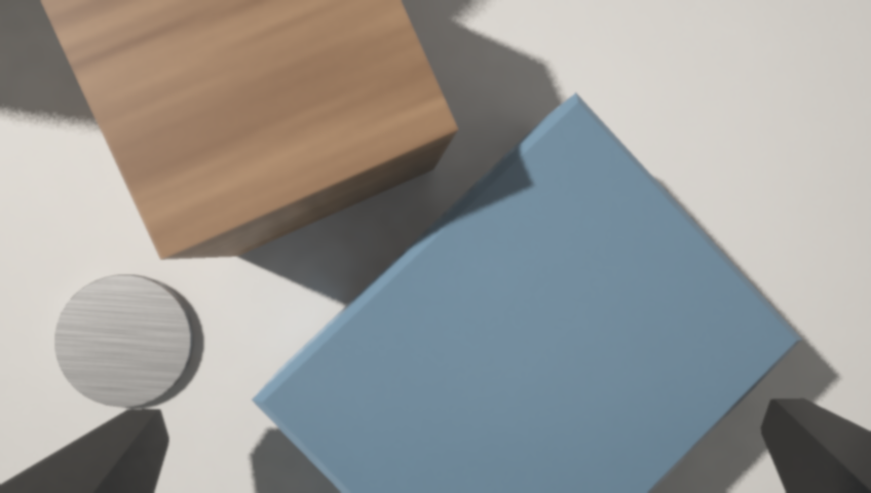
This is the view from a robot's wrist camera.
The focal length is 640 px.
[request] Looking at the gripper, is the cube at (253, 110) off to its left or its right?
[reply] Confirmed: left.
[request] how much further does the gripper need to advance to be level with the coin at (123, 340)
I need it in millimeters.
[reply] 17mm more.
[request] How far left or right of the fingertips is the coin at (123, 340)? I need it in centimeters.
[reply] From here, 5.9cm to the left.
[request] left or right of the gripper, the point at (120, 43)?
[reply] Should be left.
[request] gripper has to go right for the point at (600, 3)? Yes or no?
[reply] yes
